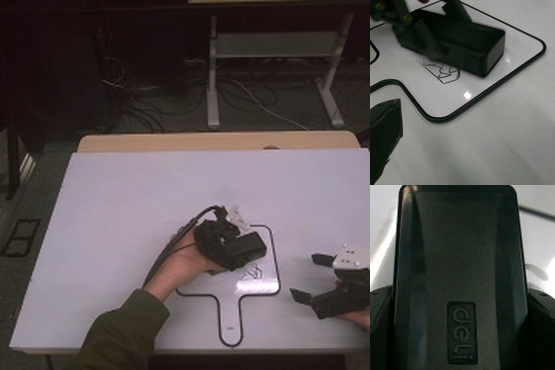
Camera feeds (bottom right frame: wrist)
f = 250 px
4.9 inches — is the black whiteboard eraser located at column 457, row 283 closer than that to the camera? Yes
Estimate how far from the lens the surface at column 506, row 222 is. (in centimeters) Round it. The surface at column 506, row 222 sits about 9 centimeters away.
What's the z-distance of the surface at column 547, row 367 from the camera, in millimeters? The depth is 72 millimeters.
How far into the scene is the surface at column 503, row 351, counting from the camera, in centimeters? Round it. I'd say 8 centimeters.
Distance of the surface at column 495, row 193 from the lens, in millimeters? 95 millimeters from the camera.
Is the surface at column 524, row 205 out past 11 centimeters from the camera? Yes
